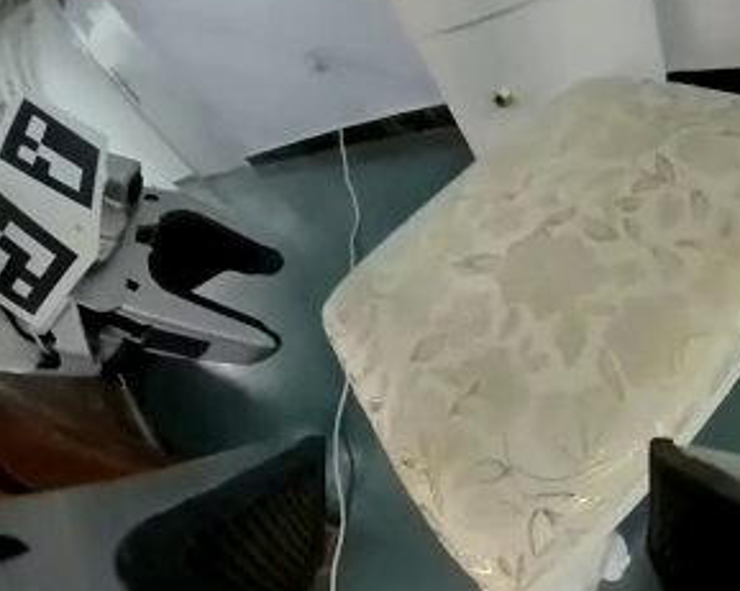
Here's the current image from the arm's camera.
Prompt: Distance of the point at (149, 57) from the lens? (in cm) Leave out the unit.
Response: 183.9

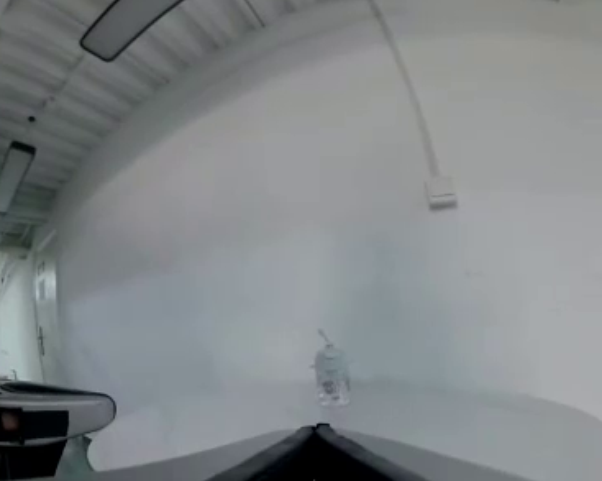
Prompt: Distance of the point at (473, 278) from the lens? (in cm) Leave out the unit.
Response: 65.9

